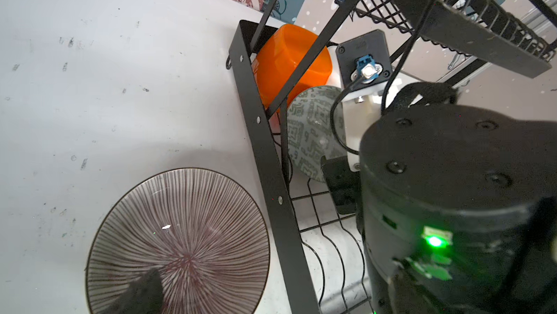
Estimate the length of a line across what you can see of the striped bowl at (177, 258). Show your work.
Physical span ≈ 11.4 cm
Edges: (109, 212), (254, 311)
Span in the image = √((254 - 109)² + (311 - 212)²) = 176 px
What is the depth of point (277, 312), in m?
0.256
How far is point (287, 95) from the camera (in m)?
0.248
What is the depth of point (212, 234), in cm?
20.8
